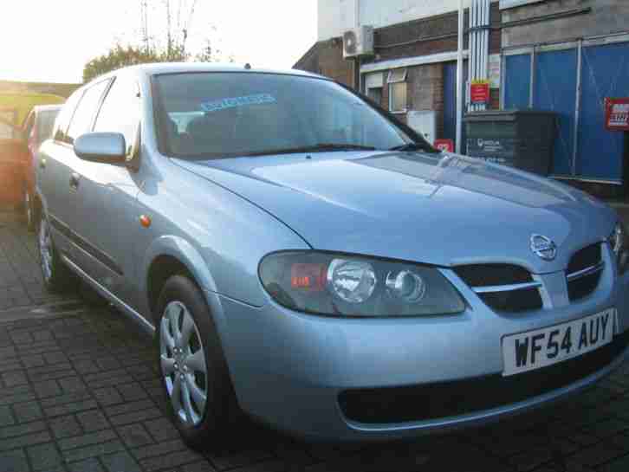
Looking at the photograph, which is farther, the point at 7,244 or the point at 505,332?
the point at 7,244

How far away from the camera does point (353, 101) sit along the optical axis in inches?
161

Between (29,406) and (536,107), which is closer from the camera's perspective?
(29,406)

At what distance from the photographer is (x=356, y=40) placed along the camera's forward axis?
1711 cm

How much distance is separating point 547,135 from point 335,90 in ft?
27.2

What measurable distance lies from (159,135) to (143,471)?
4.84 feet

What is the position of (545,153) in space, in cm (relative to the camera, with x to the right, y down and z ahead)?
(365, -130, 1148)

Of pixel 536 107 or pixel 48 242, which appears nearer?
pixel 48 242

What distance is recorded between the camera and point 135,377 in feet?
12.1

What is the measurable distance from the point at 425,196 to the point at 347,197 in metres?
0.29

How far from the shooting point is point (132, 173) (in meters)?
3.36

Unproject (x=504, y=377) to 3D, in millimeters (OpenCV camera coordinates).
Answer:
(591, 439, 2254)

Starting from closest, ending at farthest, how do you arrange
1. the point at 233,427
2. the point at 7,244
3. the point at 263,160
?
the point at 233,427
the point at 263,160
the point at 7,244

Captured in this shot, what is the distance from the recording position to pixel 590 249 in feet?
8.65

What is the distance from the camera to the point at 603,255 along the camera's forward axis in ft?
8.87

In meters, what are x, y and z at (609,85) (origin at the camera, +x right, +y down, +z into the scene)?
(4.57, -2.34, 11.24)

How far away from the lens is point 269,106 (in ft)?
11.8

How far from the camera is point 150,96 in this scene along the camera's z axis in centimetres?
353

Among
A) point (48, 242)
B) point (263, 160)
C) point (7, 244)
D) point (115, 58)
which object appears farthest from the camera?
point (115, 58)

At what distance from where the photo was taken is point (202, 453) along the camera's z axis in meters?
2.80

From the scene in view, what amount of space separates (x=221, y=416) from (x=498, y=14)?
12.5m

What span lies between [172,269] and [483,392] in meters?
1.34

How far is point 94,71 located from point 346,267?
135 feet
